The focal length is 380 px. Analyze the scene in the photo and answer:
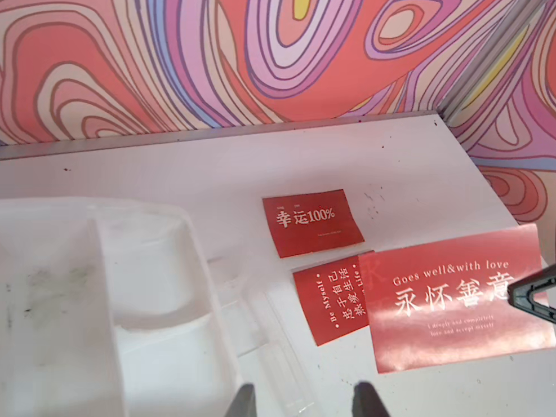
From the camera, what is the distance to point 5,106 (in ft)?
1.60

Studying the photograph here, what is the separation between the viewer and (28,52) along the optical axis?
448mm

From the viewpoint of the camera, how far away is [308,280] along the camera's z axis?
0.52 m

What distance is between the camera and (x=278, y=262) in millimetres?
524

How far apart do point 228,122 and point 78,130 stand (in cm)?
22.4

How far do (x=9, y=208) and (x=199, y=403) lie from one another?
14.0 centimetres

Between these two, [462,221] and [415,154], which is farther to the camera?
[415,154]

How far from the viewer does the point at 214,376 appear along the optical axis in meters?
0.23

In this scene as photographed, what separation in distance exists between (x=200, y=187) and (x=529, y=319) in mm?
423

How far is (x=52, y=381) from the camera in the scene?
0.21 metres

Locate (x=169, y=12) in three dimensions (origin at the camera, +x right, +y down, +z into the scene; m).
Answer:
(-0.132, -0.227, 0.469)

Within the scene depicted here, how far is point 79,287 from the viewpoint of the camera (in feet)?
0.76

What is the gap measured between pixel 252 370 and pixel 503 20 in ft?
2.46

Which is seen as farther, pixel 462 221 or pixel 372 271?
pixel 462 221

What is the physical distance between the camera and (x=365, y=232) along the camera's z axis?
1.953 ft

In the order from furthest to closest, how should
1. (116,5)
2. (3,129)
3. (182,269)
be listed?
(3,129)
(116,5)
(182,269)

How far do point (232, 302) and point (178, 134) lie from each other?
0.919ft

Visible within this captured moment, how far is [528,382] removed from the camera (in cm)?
53.1

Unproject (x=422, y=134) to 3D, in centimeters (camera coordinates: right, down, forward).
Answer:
(30.7, -14.6, 77.2)

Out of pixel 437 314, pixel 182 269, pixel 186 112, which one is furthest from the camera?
pixel 186 112

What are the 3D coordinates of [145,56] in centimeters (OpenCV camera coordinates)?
(-17.3, -18.8, 50.4)

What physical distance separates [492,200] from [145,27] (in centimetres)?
66.9

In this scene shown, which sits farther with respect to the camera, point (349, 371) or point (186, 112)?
point (186, 112)
